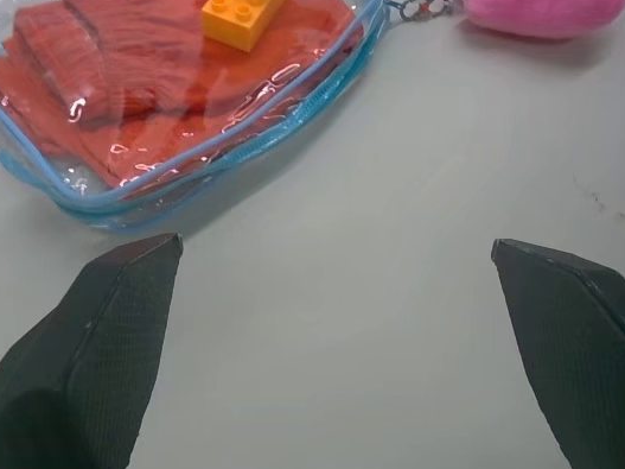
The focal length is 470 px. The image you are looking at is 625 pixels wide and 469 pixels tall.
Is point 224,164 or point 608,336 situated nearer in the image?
point 608,336

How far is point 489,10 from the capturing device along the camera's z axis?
0.282 m

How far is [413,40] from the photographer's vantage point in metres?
0.290

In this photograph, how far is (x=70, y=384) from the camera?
5.7cm

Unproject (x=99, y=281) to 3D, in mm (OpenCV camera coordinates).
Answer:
(-32, 7, 70)

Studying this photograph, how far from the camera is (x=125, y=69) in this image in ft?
0.788

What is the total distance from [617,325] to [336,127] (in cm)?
21.3

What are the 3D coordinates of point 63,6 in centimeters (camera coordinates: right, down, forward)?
(-14.2, -13.0, 25.8)

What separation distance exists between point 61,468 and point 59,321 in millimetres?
18

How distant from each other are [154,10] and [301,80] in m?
0.101

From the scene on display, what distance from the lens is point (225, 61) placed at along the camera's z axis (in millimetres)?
251

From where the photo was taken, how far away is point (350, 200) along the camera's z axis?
0.803ft

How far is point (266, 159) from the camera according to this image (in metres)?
0.254

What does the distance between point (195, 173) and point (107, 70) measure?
81 millimetres

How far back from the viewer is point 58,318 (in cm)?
6.4

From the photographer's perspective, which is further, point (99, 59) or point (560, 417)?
point (99, 59)

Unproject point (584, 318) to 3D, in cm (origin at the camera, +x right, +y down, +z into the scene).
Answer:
(4.1, 1.3, 7.1)

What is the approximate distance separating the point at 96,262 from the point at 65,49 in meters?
0.218

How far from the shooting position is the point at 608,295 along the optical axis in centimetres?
7.0

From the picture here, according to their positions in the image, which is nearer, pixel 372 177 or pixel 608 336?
pixel 608 336

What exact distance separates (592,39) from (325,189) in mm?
202
